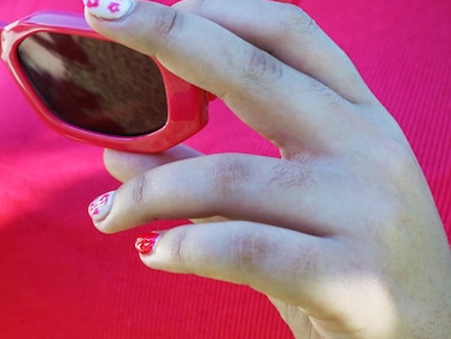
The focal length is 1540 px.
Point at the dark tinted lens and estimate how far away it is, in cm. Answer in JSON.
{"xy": [95, 83], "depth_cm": 52.4}
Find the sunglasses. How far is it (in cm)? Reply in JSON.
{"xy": [27, 46], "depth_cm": 53.0}
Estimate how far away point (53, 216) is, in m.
0.593
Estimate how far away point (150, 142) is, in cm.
50.5
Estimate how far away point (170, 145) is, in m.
0.502
